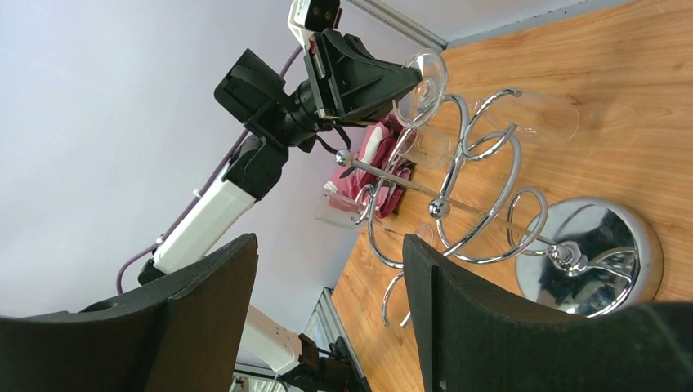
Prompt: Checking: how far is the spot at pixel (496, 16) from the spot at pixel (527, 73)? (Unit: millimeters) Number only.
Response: 176

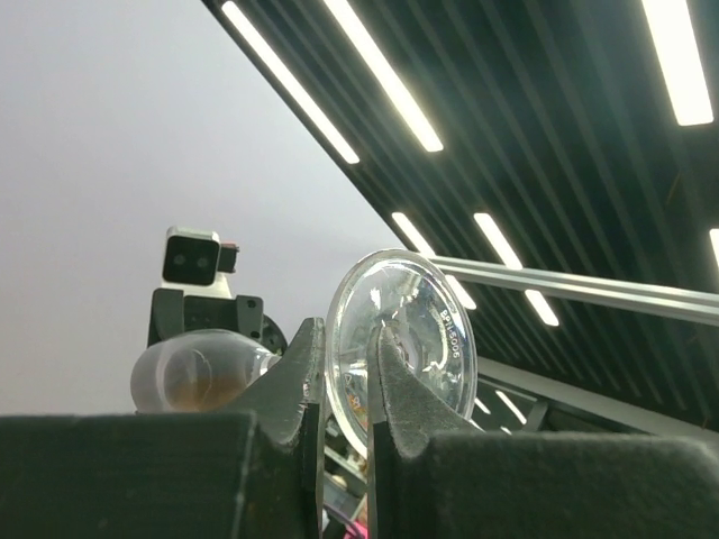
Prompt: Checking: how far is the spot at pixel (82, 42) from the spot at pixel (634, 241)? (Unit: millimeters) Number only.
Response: 2440

